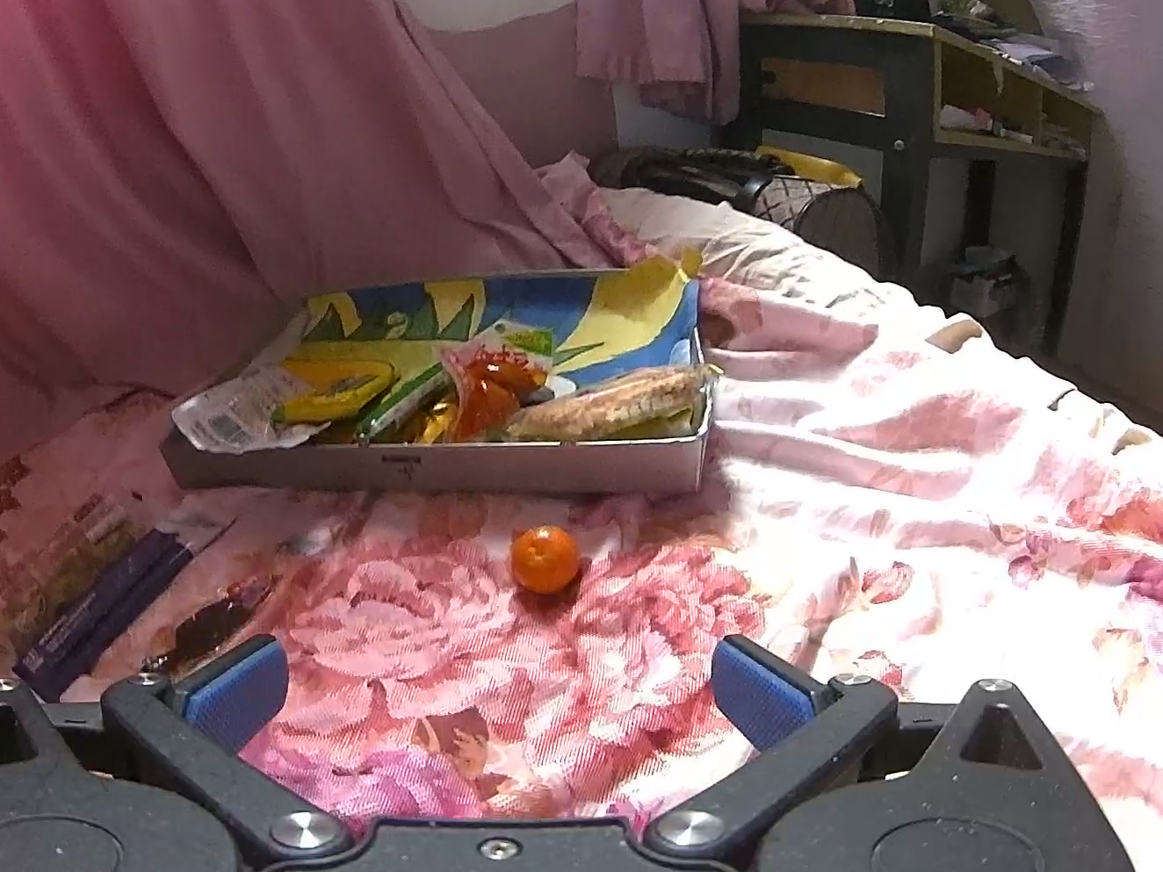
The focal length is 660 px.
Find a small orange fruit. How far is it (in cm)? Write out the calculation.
Location: (543, 552)
Endpoints: (509, 559), (580, 559)
Apparent size = 580 − 509 = 71 px
Real size ≈ 3.4 cm
Depth = focal length × real size ÷ apparent size = 660 × 3.4 ÷ 71 = 31.6 cm
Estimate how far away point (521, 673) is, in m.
0.28
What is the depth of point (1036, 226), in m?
1.22
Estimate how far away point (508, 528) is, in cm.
35.4
